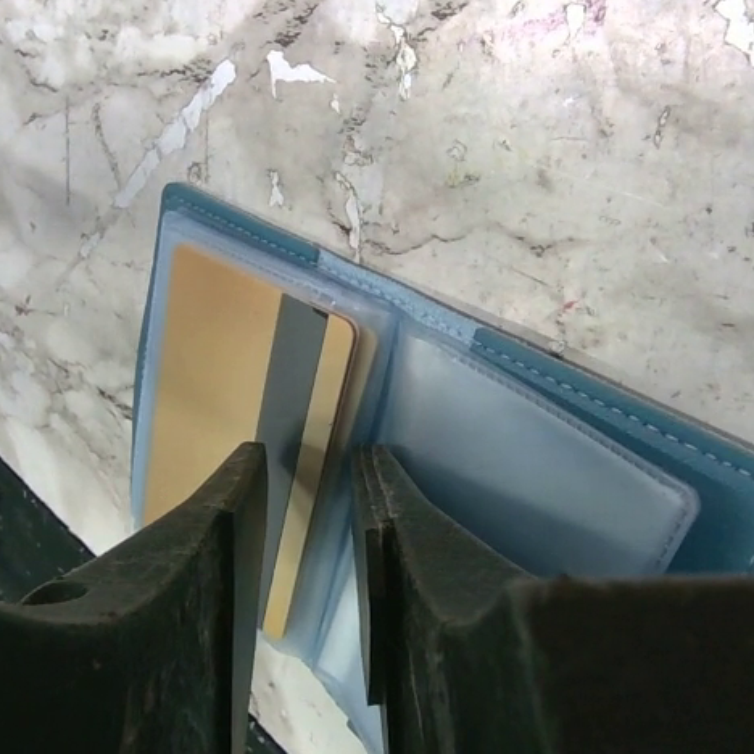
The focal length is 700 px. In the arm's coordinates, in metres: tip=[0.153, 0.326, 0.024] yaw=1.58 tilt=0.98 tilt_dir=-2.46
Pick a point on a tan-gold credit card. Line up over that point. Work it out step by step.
Tan-gold credit card: at (255, 360)
Where the gripper would land: (317, 456)
Error right in the picture ≈ -0.018 m
Error up in the picture ≈ 0.019 m
Picture right, in the arm's axes = (cos(yaw), sin(yaw)) = (cos(1.58), sin(1.58)) = (-0.009, 1.000)
Picture up, in the arm's axes = (-sin(yaw), cos(yaw)) = (-1.000, -0.009)
Move = error right * picture right + error up * picture up = -0.018 * (-0.009, 1.000) + 0.019 * (-1.000, -0.009) = (-0.019, -0.018) m
Goal = tip + move = (0.153, 0.326) + (-0.019, -0.018) = (0.134, 0.308) m
Distance to move = sqrt((-0.019)^2 + (-0.018)^2) = 0.026 m
Lined up before moving (within 0.02 m)? 0.026 >= 0.02, so no
